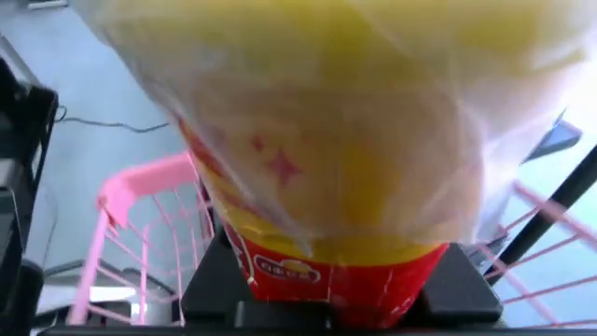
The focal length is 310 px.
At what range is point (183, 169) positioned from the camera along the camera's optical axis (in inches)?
11.11

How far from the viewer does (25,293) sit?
39.8cm

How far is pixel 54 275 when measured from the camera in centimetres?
71.7

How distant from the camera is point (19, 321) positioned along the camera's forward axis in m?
0.388

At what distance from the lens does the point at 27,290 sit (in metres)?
0.402

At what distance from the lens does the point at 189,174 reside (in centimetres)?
28.7

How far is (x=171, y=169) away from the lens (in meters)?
0.277

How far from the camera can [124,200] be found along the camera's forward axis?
0.268 meters

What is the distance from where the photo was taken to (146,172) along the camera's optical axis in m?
0.270

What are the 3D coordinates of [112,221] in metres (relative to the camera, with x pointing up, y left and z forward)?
(-0.046, 0.159, 0.255)

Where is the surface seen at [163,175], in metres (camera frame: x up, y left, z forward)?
(-0.007, 0.124, 0.277)
